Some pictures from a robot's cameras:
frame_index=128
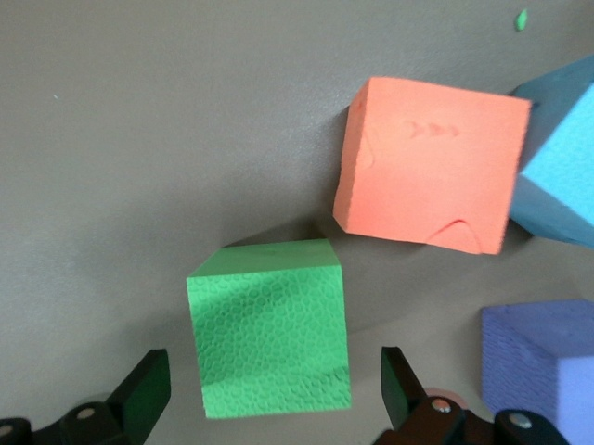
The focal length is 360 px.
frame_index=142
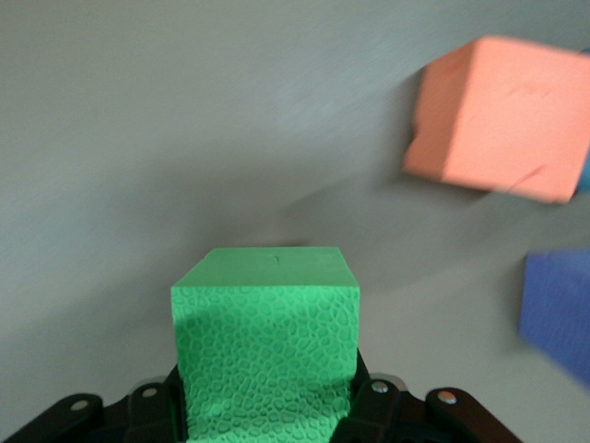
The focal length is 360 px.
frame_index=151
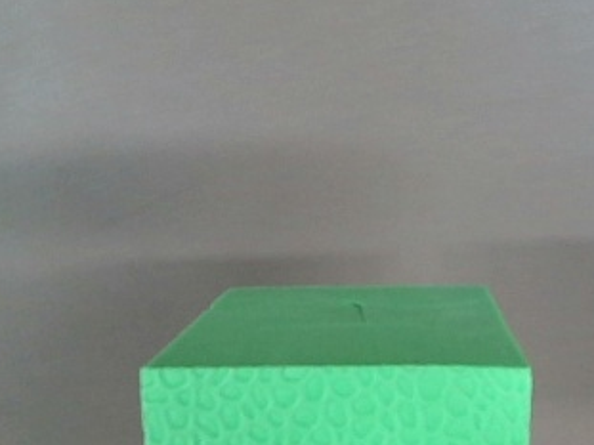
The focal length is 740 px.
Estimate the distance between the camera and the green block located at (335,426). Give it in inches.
4.5 inches

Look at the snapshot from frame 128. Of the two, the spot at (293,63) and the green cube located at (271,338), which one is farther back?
the spot at (293,63)

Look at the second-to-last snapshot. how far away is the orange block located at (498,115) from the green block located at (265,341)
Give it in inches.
5.3 inches

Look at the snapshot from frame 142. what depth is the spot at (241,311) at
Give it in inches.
4.4 inches

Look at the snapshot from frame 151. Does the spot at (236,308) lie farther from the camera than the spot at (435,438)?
yep

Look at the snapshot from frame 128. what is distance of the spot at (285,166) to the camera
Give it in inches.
7.5 inches

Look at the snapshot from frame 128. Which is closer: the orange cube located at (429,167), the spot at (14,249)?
the orange cube located at (429,167)

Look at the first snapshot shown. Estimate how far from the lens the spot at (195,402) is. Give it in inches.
8.2 inches

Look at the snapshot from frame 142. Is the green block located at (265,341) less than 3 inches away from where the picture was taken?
nope

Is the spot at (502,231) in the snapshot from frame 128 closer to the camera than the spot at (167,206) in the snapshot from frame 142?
yep

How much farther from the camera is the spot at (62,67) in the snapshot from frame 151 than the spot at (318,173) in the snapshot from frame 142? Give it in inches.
2.7 inches

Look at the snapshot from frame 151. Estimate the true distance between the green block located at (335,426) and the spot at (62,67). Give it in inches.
8.2 inches

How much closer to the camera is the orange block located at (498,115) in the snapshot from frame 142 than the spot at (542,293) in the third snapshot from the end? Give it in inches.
2.0 inches

